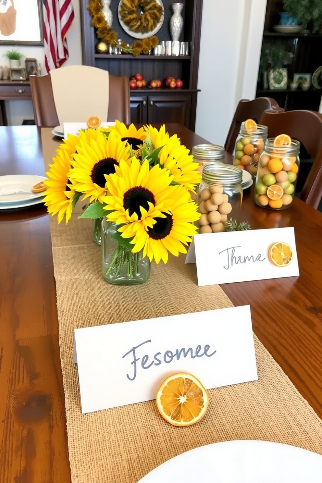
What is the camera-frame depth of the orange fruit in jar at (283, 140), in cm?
91.7
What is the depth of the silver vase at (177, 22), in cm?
312.3
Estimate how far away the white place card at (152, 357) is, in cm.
44.7
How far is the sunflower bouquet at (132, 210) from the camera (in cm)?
54.3
